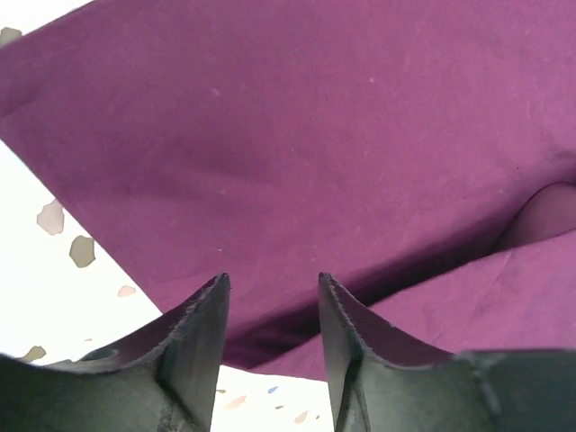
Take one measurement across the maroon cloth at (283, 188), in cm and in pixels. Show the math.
Actual size ≈ 29.5 cm
Edge pixels: (49, 188), (540, 188)
Apparent size = 540 - 49 = 491 px
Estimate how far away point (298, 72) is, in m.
0.166
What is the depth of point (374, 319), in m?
0.095
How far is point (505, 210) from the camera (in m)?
0.250
